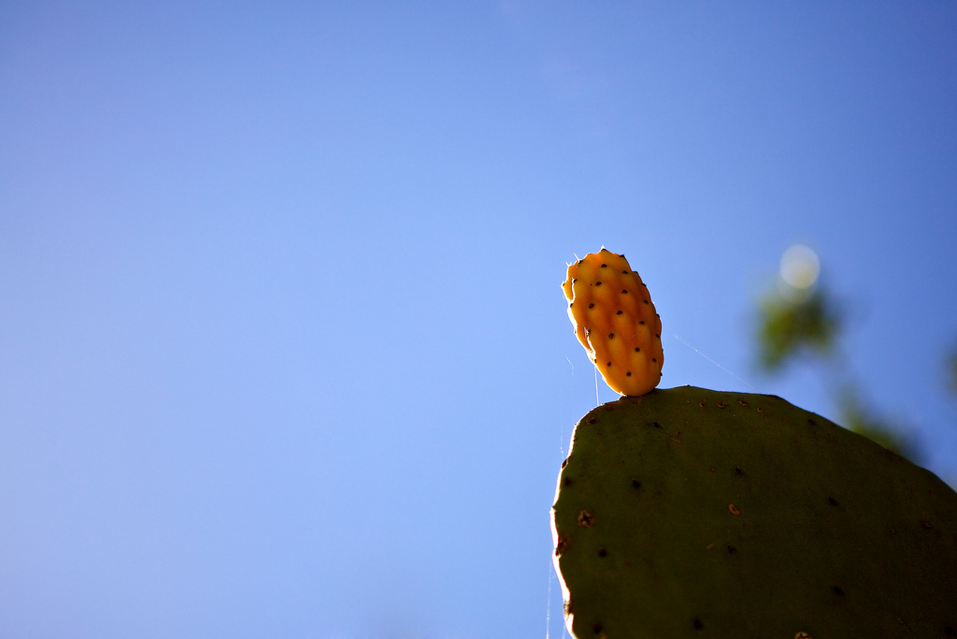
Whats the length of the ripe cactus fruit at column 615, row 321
0.072 meters
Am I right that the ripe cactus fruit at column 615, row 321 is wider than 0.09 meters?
No
